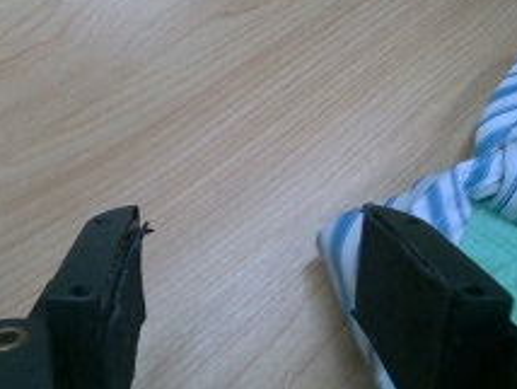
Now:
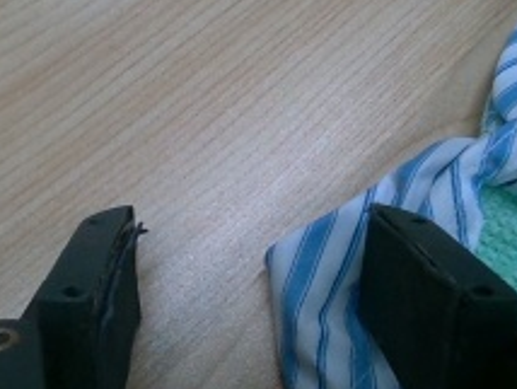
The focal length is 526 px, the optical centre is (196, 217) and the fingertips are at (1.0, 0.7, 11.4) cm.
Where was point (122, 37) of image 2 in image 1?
[213, 101]
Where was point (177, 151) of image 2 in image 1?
[254, 182]
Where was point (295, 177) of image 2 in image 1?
[337, 203]
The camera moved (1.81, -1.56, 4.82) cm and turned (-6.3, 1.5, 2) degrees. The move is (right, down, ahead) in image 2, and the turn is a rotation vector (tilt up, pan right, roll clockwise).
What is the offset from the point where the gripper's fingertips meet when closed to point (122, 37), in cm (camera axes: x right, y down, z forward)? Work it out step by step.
Match in image 1: (213, 101)
Lens distortion: small
Corrected for the turn = (213, 101) rotated by (6.3, -1.5, -2) degrees = (194, 38)
Disparity in x = 194 − 122 = 72 px
Pixels from centre = 194 − 196 = -2 px
Depth = (focal length × move right − pixels from centre × move ahead) ÷ disparity = (526 × 1.81 − (-2) × 4.82) ÷ 72 = (952.06 − (-9.64)) ÷ 72 = 961.7 ÷ 72 = 13.4 cm
Right of the camera = (x − centre x) × depth ÷ focal length = (122 − 196) × 13.4 ÷ 526 = -1.9 cm
Down from the camera = (y − centre y) × depth ÷ focal length = (37 − 217) × 13.4 ÷ 526 = -4.6 cm
Offset = (right, down, depth) − fingertips = (-1.9, -4.6, 13.4) − (1.0, 0.7, 11.4) = (-2.9, -5.3, 2.0) cm
Would the fingertips close on that exact spot? no
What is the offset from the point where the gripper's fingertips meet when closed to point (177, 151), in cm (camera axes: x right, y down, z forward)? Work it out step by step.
Match in image 1: (254, 182)
Lens distortion: small
Corrected for the turn = (254, 182) rotated by (6.3, -1.5, -2) degrees = (238, 122)
Disparity in x = 238 − 177 = 61 px
Pixels from centre = 238 − 196 = 42 px
Depth = (focal length × move right − pixels from centre × move ahead) ÷ disparity = (526 × 1.81 − 42 × 4.82) ÷ 61 = (952.06 − 202.44) ÷ 61 = 749.62 ÷ 61 = 12.3 cm
Right of the camera = (x − centre x) × depth ÷ focal length = (177 − 196) × 12.3 ÷ 526 = -0.4 cm
Down from the camera = (y − centre y) × depth ÷ focal length = (151 − 217) × 12.3 ÷ 526 = -1.5 cm
Offset = (right, down, depth) − fingertips = (-0.4, -1.5, 12.3) − (1.0, 0.7, 11.4) = (-1.4, -2.2, 0.9) cm
Would the fingertips close on that exact spot? no
